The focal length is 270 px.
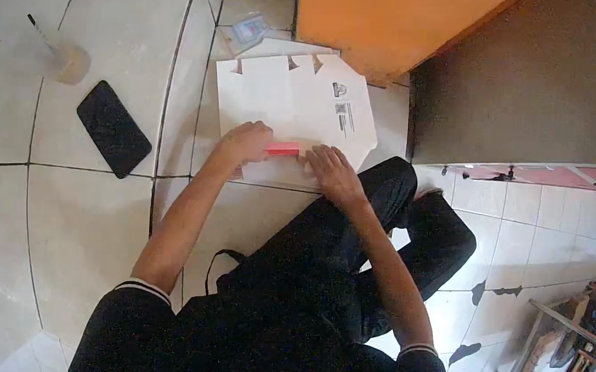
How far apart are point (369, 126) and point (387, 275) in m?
0.34

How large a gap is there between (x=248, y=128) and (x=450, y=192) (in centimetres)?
107.7

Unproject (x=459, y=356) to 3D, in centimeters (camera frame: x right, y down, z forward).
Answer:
(102.8, 99.9, 119.8)

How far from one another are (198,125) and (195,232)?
33.3cm

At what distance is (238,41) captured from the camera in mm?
595

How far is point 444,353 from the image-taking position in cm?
120.6

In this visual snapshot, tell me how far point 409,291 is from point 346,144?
13.43 inches

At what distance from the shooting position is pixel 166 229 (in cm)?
33.8

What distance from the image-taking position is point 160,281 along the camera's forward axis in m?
0.31

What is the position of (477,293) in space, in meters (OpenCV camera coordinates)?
(1.014, 0.564, 1.177)

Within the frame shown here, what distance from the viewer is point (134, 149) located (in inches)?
14.53

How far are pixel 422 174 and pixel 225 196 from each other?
993 mm

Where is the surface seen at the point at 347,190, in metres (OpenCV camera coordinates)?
(0.096, 0.008, 0.521)

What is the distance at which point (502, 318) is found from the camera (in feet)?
4.13

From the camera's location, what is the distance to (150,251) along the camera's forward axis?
1.047 ft

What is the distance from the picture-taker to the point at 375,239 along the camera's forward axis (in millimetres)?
461

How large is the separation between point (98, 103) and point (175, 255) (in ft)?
0.96

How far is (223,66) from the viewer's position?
0.59m
